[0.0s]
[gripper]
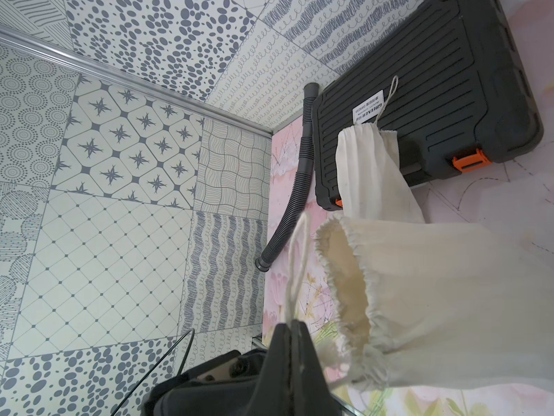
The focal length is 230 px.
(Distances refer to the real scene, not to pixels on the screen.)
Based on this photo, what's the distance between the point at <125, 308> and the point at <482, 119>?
About 84.0 cm
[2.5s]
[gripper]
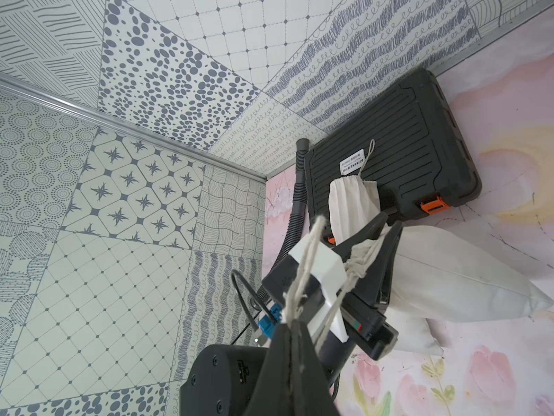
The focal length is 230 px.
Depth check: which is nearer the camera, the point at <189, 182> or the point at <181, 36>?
The point at <181, 36>
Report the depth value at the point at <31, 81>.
About 63.3 cm
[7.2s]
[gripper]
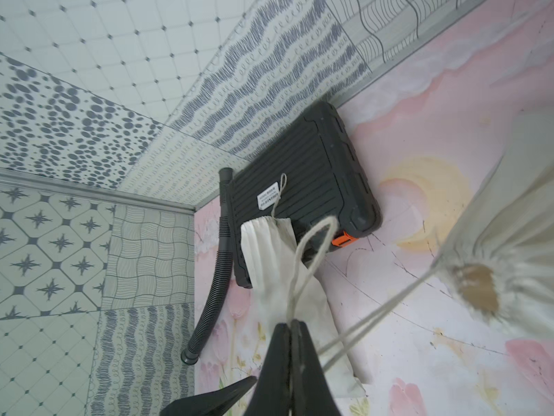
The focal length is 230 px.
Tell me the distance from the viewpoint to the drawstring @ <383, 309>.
About 39.1 cm
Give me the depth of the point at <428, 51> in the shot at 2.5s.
About 48.6 cm
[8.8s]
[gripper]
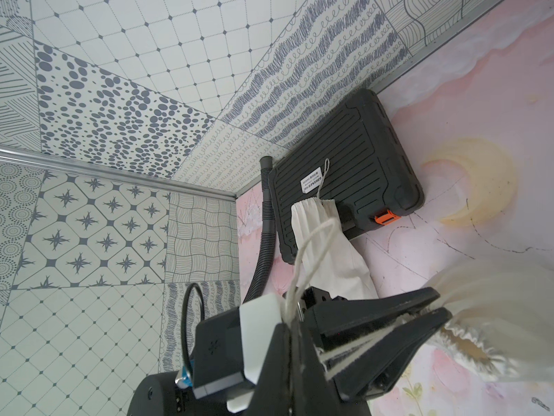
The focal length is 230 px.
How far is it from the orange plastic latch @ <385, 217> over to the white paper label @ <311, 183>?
About 20.0 cm
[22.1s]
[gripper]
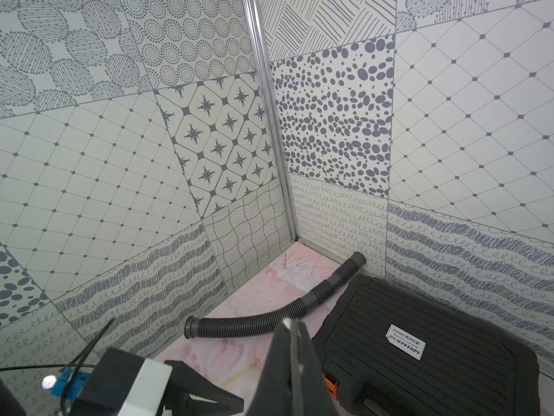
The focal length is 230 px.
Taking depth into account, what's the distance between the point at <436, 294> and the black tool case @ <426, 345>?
About 18.5 cm
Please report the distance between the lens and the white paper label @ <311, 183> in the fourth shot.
About 57.6 cm
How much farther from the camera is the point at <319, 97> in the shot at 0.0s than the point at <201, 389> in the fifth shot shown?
33.5 cm
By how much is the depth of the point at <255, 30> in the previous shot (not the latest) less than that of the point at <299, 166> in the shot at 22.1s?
37.1 cm
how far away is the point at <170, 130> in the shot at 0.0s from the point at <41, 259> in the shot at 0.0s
About 44.6 cm
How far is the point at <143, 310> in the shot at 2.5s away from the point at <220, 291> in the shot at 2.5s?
About 23.5 cm
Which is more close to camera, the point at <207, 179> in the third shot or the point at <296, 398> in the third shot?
The point at <296, 398> in the third shot
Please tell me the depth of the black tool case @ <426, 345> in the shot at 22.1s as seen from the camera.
About 46.2 cm
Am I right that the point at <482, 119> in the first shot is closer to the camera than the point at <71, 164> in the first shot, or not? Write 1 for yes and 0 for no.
1
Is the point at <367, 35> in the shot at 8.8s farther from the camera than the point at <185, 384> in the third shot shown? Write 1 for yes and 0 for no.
0
